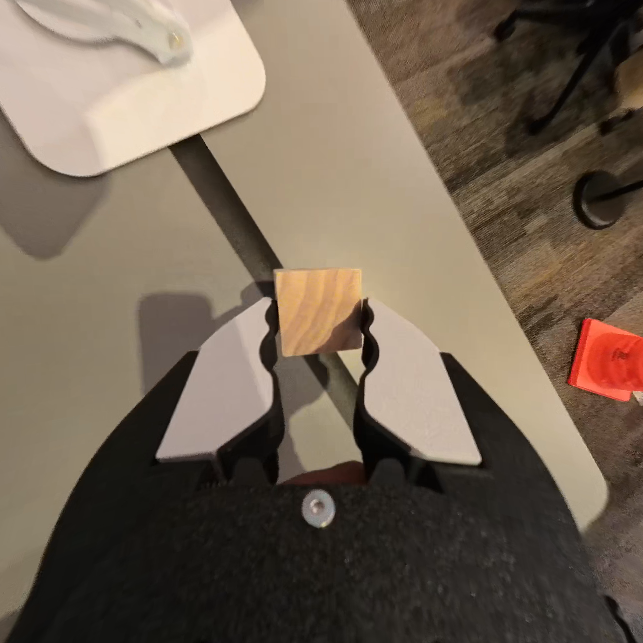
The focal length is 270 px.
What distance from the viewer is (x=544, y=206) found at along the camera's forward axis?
1122mm

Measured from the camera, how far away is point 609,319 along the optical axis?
1.18 metres

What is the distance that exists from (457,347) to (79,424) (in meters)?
0.29

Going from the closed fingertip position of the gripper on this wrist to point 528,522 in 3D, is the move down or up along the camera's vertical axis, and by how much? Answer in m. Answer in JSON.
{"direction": "down", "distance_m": 0.048}

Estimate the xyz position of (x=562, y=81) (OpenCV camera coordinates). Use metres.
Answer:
(1.012, -1.009, 1.134)

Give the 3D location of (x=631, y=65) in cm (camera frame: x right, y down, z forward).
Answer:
(112.8, -93.3, 98.3)

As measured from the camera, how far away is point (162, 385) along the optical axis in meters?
0.08

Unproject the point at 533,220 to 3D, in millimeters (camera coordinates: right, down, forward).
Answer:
(877, -418, 1113)

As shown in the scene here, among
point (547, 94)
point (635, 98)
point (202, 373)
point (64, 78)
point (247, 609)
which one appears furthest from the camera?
point (547, 94)

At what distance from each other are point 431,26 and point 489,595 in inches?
62.31

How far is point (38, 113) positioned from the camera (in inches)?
6.89

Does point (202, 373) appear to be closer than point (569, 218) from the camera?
Yes

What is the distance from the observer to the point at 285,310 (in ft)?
0.39

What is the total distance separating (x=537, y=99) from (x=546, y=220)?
49.9cm

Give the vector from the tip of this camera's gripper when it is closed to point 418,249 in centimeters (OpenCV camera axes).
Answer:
(8.3, -5.1, 8.5)

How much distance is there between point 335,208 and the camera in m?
0.21

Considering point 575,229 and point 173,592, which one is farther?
point 575,229

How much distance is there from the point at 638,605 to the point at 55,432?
220.4 cm

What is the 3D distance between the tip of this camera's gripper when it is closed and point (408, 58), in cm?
135.3

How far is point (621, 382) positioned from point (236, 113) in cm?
155.8

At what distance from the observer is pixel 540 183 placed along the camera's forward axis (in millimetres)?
1117

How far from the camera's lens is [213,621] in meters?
0.04

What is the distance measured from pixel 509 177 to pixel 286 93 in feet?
4.11

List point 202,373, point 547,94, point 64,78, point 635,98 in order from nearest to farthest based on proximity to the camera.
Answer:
point 202,373 → point 64,78 → point 635,98 → point 547,94

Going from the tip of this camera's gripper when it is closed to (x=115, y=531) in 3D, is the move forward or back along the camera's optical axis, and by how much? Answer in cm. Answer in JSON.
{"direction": "back", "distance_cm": 9.4}

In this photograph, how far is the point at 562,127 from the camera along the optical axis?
3.724ft

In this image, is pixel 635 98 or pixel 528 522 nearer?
pixel 528 522
